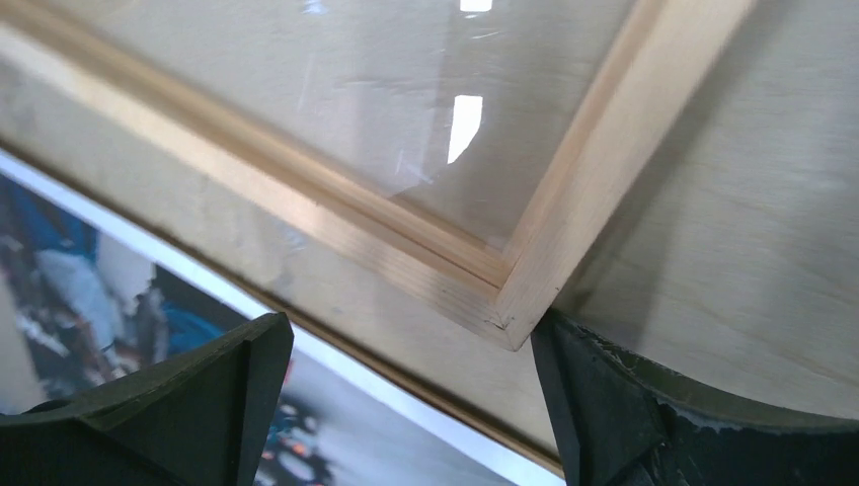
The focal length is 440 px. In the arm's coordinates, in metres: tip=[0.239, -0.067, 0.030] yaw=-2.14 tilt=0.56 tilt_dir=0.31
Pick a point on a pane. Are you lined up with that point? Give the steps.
Pane: at (427, 88)
Where the gripper would land: (425, 307)
Gap right in the picture ≈ -0.002 m
Gap up in the picture ≈ 0.072 m
Picture right, in the arm's axes = (cos(yaw), sin(yaw)) = (cos(-2.14), sin(-2.14)) = (-0.539, -0.842)
Picture up, in the arm's axes = (-sin(yaw), cos(yaw)) = (0.842, -0.539)
Move = gap right * picture right + gap up * picture up = -0.002 * (-0.539, -0.842) + 0.072 * (0.842, -0.539) = (0.062, -0.037) m
New position = tip + move = (0.239, -0.067) + (0.062, -0.037) = (0.301, -0.104) m
Length of the move = sqrt(0.062^2 + (-0.037)^2) = 0.072 m
Lined up (within 0.02 m)? 0.072 >= 0.02, so no
